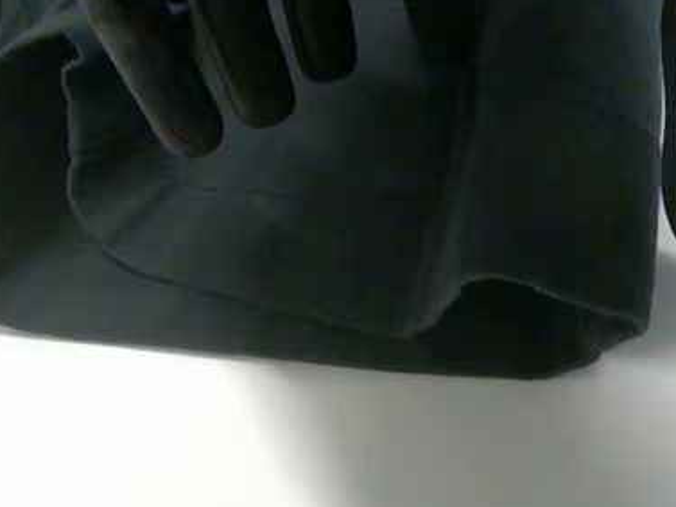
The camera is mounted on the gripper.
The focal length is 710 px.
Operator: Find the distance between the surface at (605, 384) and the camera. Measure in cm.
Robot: Approximately 24.3 centimetres.
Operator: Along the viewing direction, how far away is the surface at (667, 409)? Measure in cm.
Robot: Approximately 23.0 centimetres.
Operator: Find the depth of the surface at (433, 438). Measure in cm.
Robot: Approximately 25.4 centimetres.
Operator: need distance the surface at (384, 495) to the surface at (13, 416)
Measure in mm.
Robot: Approximately 173 millimetres.
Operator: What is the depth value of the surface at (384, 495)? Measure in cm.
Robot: Approximately 24.8 centimetres.
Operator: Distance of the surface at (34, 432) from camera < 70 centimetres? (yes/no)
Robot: Yes.
